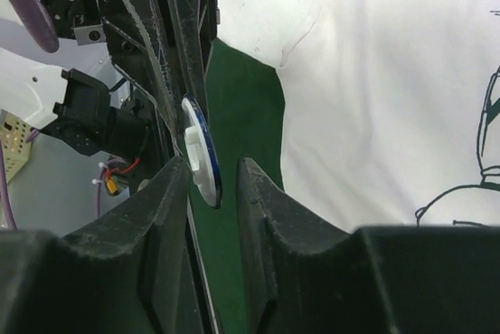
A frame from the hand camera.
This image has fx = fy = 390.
How far left or right should I steer the arm to line up with the white cloth seen at [441, 71] in inches?
right by 7.1 inches

Give the depth of the white cloth seen at [441, 71] relative to the camera. Give it in inches.
12.2 inches

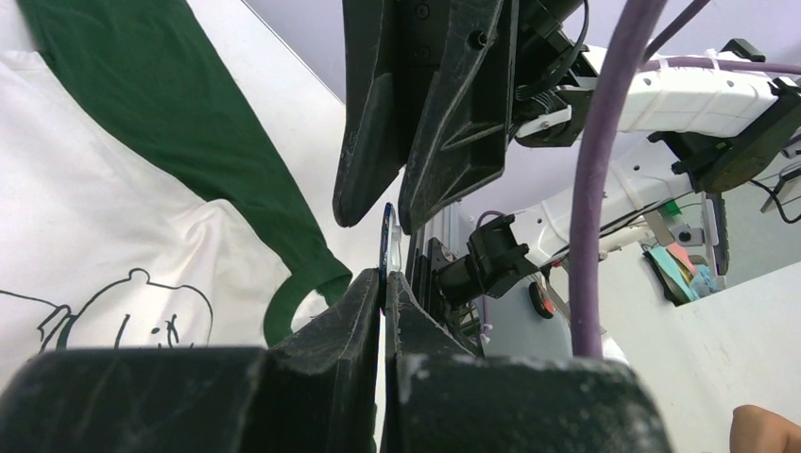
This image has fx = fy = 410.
How far left or right should I steer the arm to line up with the garment seen at [128, 54] in inches?
left by 9.9 inches

Give the depth of the garment seen at [128, 54] relative to the camera. Give it in inches.
15.0 inches

